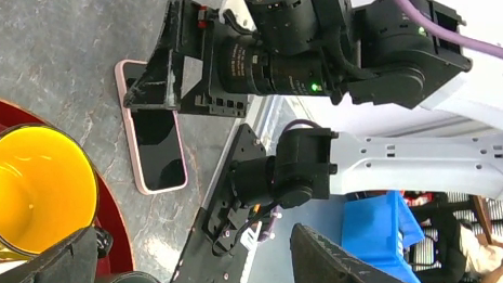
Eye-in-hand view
**Question:** Estimate the camera's range to the yellow cup.
**Answer:** 34.0 centimeters

**Question:** my fingertips and the phone seen at (154, 139): how far apart?
**Answer:** 34.4 centimeters

**Question:** For the yellow cup, what's the left/right correction for the gripper?
**Answer:** left: 14.7 centimeters

